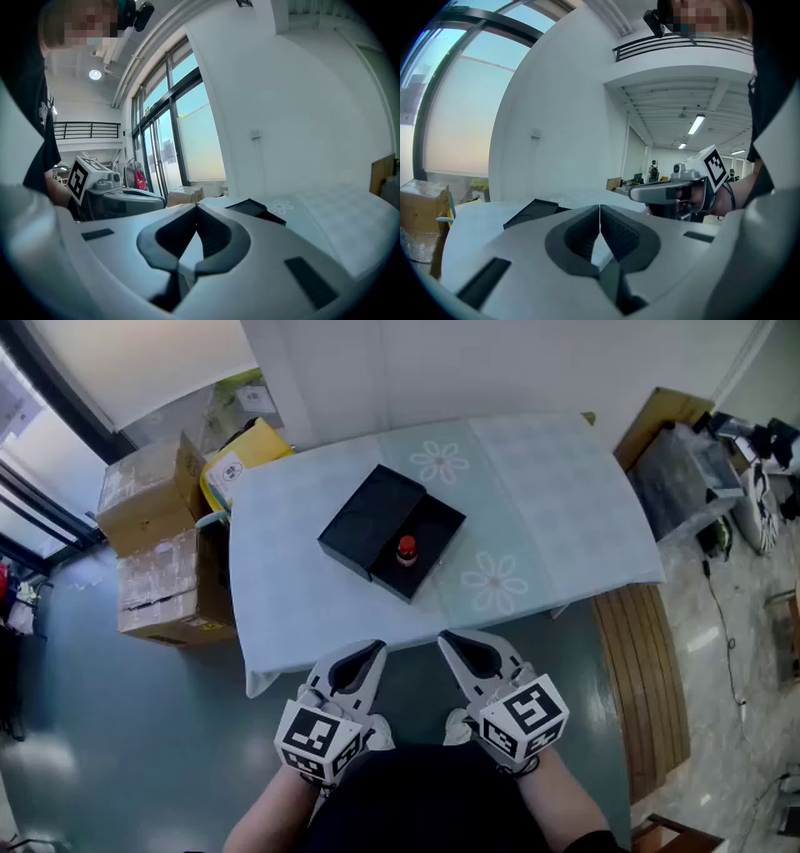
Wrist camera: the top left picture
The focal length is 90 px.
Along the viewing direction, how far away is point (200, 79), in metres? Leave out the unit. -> 1.39
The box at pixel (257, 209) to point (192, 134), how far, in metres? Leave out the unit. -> 1.46
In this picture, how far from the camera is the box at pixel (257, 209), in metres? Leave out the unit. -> 0.37
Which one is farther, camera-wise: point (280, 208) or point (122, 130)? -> point (122, 130)
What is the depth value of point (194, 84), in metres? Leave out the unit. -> 1.47
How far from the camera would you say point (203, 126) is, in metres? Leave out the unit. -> 1.45
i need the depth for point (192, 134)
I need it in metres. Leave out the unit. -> 1.61
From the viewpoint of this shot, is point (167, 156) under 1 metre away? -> No
